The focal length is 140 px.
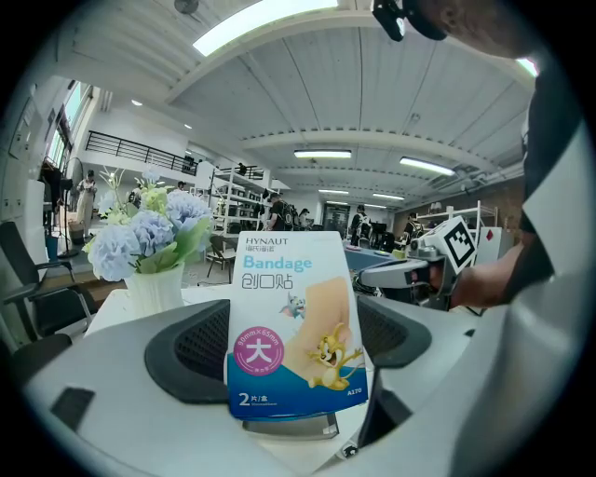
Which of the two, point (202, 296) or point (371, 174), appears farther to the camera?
point (371, 174)

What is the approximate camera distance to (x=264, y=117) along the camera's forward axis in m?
2.071

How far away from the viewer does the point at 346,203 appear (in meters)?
5.050

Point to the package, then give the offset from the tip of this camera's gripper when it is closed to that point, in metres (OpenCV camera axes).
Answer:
(298, 321), offset (-0.007, 0.008, -0.022)

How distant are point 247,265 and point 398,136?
3.178 meters

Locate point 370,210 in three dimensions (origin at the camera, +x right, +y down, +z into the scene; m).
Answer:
(2.996, -0.989, 5.271)

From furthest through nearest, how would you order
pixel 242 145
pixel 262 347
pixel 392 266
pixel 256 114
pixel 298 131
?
pixel 242 145, pixel 298 131, pixel 256 114, pixel 392 266, pixel 262 347

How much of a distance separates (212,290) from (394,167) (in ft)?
14.945

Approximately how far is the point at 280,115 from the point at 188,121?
1.612 meters

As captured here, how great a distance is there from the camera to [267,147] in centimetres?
312.4

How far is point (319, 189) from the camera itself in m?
5.065

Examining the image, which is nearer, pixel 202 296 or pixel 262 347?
pixel 262 347

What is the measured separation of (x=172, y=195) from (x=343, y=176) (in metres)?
5.034

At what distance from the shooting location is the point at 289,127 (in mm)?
2323

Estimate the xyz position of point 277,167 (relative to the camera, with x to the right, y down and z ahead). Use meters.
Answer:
(-0.619, -2.259, 4.421)

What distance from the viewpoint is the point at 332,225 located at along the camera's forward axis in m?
5.234

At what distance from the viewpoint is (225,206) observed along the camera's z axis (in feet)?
8.428

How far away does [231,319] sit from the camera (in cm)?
8.3
